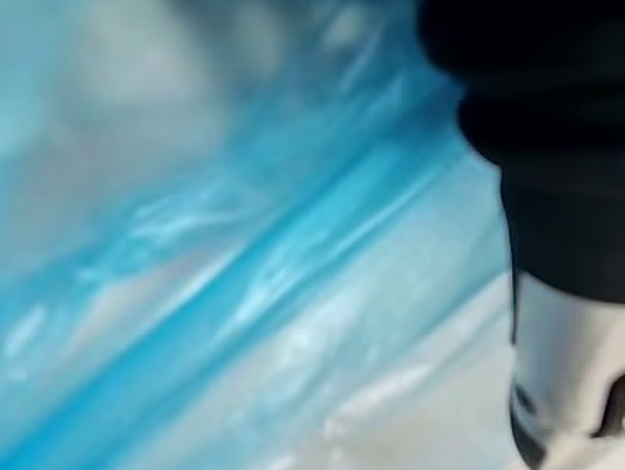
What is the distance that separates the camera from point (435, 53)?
0.443 ft

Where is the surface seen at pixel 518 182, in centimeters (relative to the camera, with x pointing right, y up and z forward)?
(6.6, 1.7, 13.9)

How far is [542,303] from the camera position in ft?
0.700

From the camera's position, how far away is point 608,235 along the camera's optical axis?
0.152m

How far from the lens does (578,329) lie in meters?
0.219

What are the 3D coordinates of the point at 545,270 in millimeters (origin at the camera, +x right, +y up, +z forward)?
(99, -15, 186)

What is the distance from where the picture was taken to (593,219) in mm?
139

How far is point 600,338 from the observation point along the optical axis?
0.705ft

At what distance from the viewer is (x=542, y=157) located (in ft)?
0.412

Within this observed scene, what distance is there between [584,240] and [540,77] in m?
0.072

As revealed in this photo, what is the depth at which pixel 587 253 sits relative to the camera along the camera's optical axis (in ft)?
0.542

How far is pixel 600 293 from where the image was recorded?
187mm

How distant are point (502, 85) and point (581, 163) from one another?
0.031 meters

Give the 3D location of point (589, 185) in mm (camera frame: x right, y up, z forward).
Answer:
(80, 14, 125)
